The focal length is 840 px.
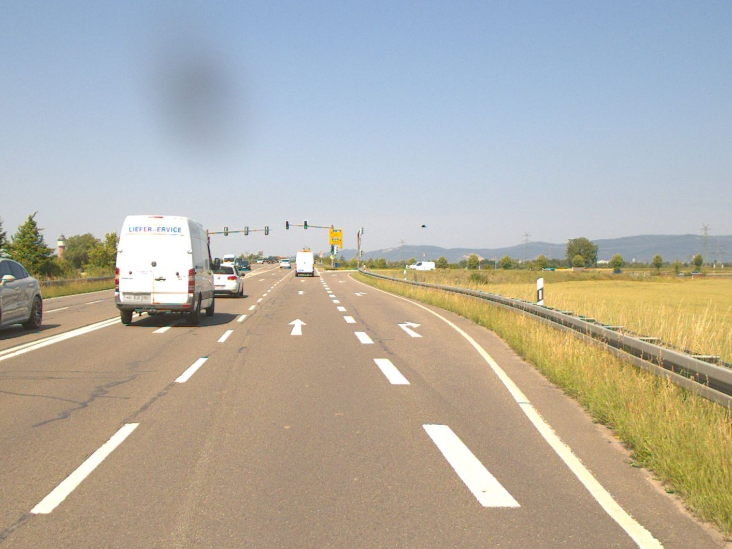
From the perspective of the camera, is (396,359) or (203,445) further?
(396,359)

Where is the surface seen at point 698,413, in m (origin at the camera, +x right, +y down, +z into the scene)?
(2.50, 0.99, 6.36)

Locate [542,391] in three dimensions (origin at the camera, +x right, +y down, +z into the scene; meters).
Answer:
(2.20, 1.39, 10.52)

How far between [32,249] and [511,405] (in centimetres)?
5589

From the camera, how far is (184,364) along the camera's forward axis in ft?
41.6

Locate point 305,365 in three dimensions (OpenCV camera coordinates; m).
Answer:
(-0.93, 1.33, 12.80)

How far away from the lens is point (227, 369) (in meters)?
12.2

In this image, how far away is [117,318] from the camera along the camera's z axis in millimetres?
22620

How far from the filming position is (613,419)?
324 inches

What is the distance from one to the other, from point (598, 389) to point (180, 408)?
4467mm

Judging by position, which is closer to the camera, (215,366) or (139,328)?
(215,366)

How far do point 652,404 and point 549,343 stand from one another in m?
6.22

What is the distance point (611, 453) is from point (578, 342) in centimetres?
349

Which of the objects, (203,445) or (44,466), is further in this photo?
(203,445)

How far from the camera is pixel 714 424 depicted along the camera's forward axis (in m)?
6.28

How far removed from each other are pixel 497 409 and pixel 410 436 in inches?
71.8

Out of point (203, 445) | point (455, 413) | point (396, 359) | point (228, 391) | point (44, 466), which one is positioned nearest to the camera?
point (44, 466)

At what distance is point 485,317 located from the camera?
22.9 m

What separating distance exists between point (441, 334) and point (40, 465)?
13.7 meters

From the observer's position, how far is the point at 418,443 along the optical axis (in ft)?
24.1

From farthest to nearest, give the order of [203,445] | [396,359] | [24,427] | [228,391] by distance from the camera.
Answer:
[396,359] → [228,391] → [24,427] → [203,445]

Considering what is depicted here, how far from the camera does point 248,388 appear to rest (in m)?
10.4

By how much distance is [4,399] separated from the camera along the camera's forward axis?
30.8 ft
